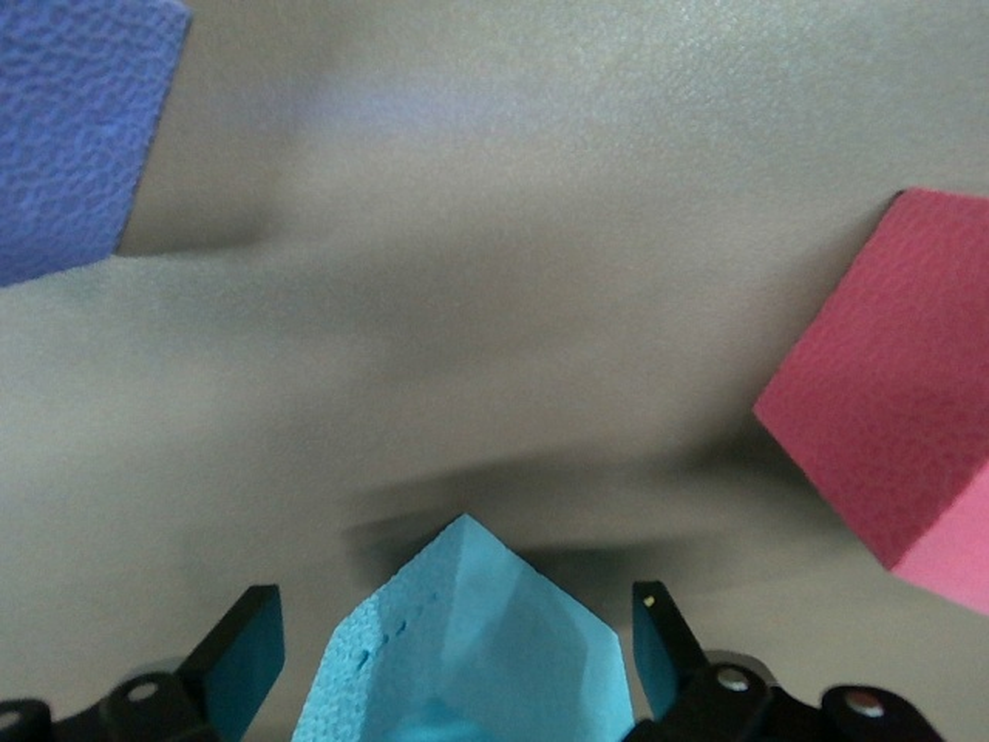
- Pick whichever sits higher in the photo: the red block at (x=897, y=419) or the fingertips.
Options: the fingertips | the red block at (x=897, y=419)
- the red block at (x=897, y=419)
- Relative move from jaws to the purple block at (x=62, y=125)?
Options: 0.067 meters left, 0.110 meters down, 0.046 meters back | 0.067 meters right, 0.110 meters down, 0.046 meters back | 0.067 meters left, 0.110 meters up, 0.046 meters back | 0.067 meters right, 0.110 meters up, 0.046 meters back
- 0.067 meters left, 0.110 meters up, 0.046 meters back
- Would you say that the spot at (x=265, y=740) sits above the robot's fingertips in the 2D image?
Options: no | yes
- no
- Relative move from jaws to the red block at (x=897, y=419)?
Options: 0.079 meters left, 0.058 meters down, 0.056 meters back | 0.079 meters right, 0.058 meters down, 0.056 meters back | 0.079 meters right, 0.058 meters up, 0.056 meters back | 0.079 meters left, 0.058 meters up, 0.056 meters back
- 0.079 meters right, 0.058 meters up, 0.056 meters back
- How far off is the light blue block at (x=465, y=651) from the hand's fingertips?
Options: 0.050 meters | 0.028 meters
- 0.050 meters
